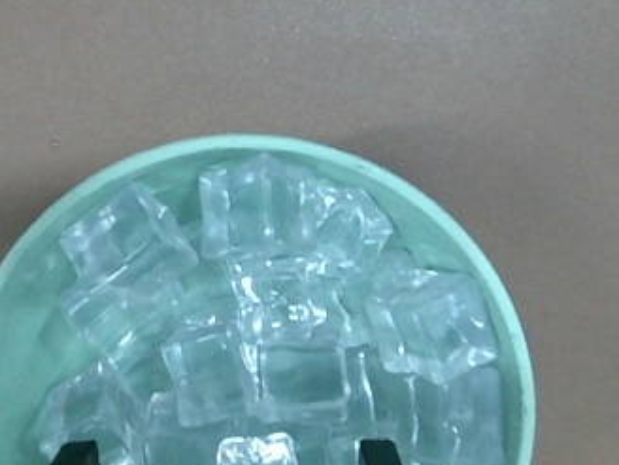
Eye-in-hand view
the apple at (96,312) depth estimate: not found
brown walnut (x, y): no brown walnut in view
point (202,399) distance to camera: 7 inches
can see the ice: yes
